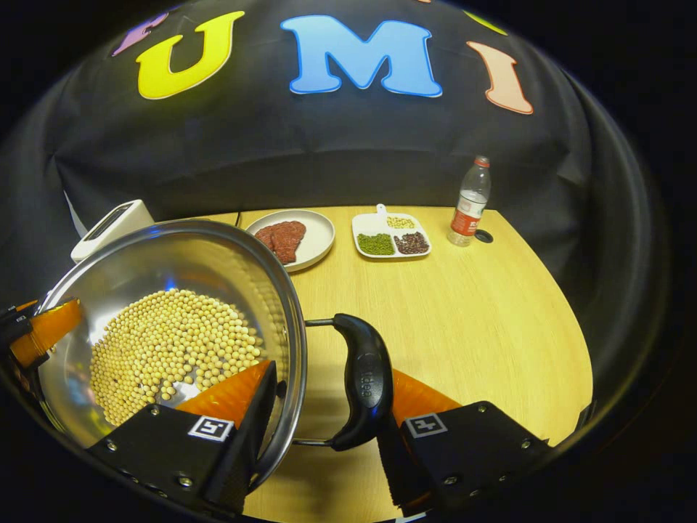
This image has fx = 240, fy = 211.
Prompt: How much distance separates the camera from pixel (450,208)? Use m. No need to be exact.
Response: Approx. 0.62 meters.

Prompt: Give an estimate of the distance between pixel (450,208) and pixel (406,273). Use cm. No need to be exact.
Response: Approx. 33 centimeters.

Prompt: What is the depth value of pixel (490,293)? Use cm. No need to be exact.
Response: Approx. 38 centimeters.

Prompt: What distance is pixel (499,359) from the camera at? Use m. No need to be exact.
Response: Approx. 0.27 meters.

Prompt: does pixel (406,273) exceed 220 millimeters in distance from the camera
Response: Yep.

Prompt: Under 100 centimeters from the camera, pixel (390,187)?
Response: Yep.

